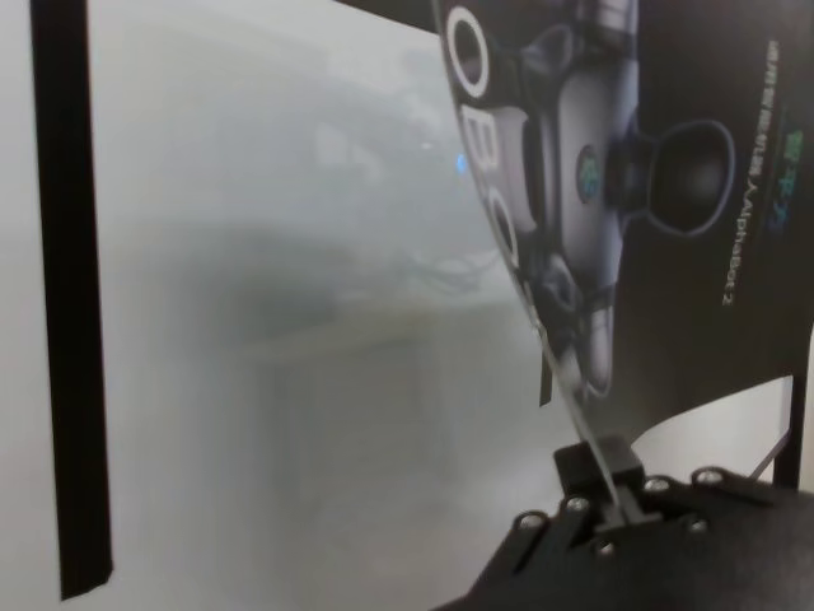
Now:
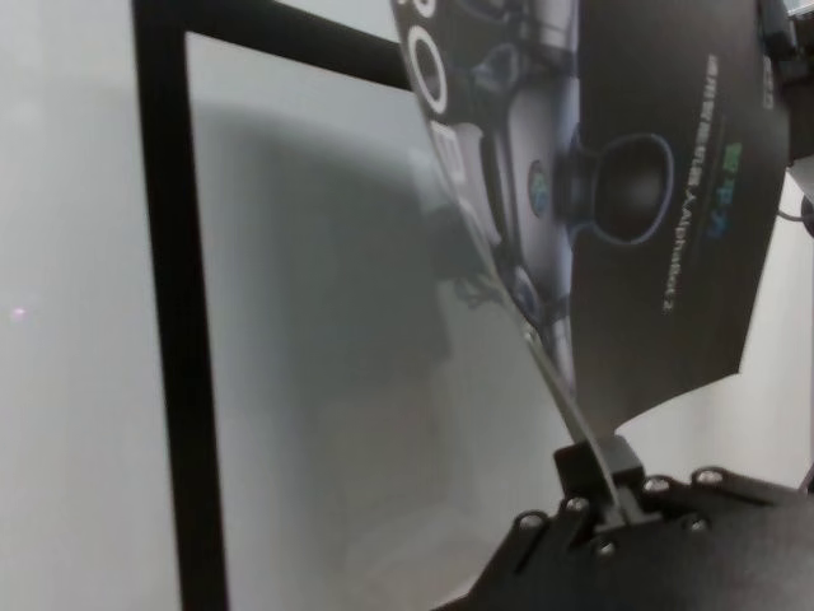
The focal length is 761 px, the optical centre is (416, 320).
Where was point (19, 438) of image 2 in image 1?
out of view
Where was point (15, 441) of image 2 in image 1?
out of view
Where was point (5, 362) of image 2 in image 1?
out of view
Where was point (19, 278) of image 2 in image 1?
out of view
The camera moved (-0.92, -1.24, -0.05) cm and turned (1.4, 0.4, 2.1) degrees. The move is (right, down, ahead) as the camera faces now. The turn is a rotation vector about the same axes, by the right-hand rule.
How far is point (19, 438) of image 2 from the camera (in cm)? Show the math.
Same point in image 1: out of view, so can't triangulate
Depth ≈ 20.9 cm
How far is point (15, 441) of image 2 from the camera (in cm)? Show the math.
Same point in image 1: out of view, so can't triangulate
Depth ≈ 20.8 cm
